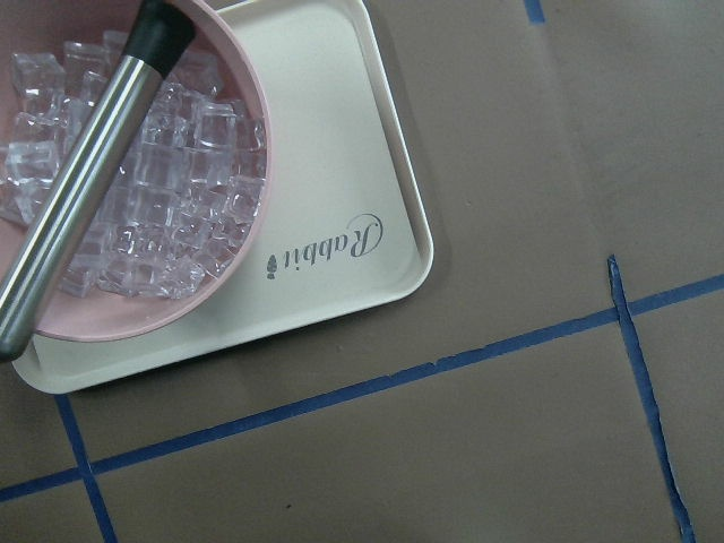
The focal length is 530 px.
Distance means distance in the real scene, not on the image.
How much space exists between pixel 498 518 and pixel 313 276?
217mm

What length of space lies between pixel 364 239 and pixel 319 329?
0.072m

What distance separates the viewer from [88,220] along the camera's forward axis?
0.275 metres

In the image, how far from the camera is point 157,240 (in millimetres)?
323

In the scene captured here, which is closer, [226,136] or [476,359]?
[226,136]

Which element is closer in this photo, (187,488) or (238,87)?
(238,87)

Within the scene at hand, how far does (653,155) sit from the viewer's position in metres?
0.364

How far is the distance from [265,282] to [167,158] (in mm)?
104

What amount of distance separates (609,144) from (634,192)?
0.125 ft

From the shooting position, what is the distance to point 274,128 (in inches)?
14.53

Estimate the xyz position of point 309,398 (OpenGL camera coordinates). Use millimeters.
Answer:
(-38, -89, -378)

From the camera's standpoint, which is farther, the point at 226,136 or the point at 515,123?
the point at 515,123

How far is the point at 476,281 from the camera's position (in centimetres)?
37.1

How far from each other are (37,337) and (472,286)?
31.4cm

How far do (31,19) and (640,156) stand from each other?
38.4cm

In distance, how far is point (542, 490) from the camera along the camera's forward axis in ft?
1.224

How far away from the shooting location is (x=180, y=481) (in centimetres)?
38.3

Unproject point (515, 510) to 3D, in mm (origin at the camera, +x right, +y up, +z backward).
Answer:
(109, -168, -374)

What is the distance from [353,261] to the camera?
1.212 feet

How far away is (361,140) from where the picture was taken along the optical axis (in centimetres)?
36.7

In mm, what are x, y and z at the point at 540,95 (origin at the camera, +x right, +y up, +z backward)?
(123, 125, -366)
